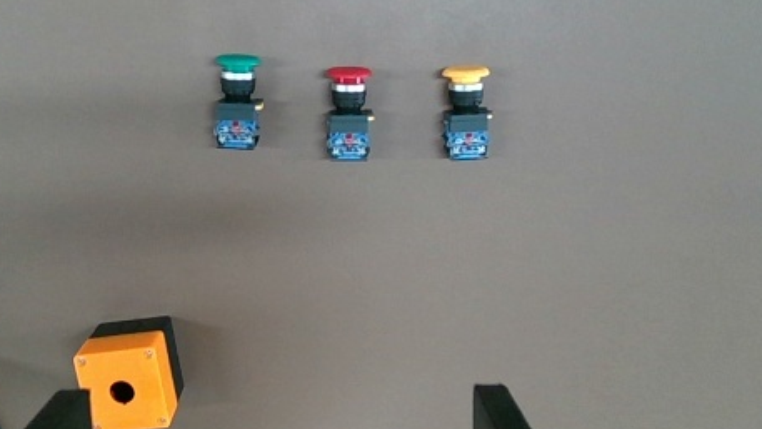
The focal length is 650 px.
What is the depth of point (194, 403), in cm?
63.7
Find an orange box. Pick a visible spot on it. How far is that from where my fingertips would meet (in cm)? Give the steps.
Where the fingertips would meet: pixel (283, 398), depth ≈ 16.4 cm
Orange box: pixel (127, 364), depth ≈ 55.9 cm
Ahead = object depth − fingertip depth = 55.9 − 16.4 = 39.5 cm
Right of the fingertips ≈ -16.1 cm
Down from the fingertips ≈ 11.5 cm
Total distance = √(ahead² + right² + down²) = √(39.5² + (-16.1)² + 11.5²) = 44.2 cm
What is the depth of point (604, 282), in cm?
61.0
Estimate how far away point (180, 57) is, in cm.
56.5
